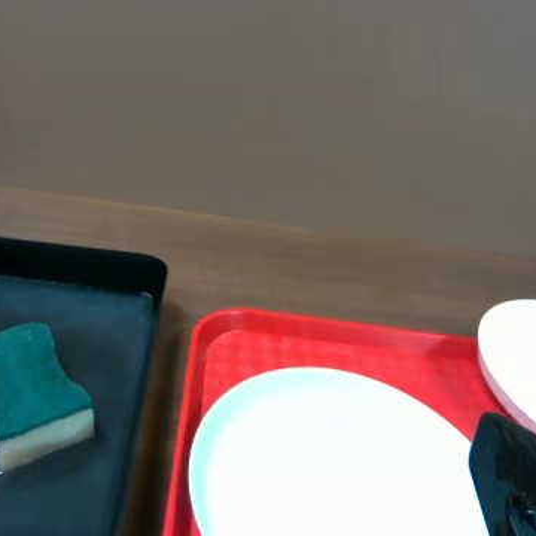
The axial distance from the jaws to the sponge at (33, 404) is 5.4 in.
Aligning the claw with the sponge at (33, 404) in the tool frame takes 4.3 in left and 4.5 in down.
